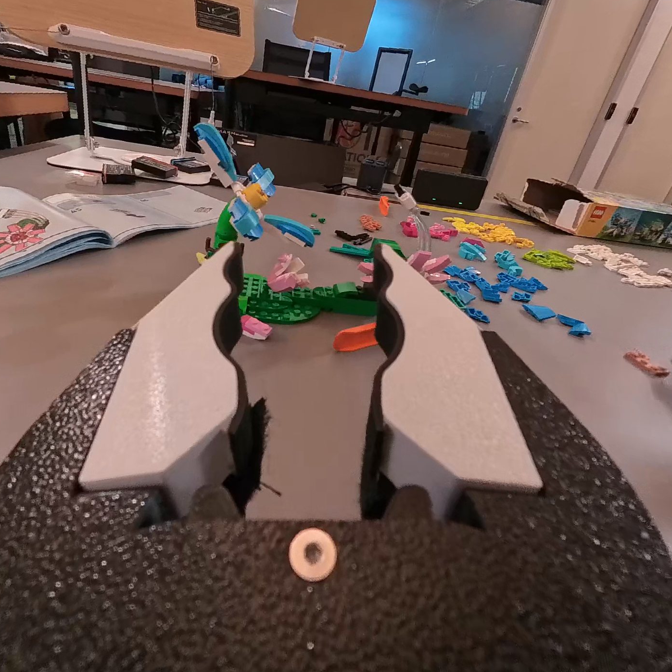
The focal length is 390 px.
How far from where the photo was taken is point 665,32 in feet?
11.360

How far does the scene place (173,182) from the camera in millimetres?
514

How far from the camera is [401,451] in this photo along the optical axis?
0.074 meters

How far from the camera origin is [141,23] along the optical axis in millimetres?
457

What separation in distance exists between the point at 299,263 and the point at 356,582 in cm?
23.4

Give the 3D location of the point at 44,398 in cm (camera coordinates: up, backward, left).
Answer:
(-2.8, -17.8, 13.8)

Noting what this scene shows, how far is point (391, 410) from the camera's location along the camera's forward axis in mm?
77

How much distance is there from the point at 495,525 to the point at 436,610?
0.017m

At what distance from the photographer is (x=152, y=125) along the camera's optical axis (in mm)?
2057

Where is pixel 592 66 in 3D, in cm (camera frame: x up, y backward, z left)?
(264.2, -363.8, -247.7)

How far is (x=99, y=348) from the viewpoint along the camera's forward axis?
0.213 metres

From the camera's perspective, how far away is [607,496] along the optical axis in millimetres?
67

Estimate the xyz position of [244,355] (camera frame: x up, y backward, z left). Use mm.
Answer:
(-10, -235, 57)

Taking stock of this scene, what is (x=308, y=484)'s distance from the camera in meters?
0.174
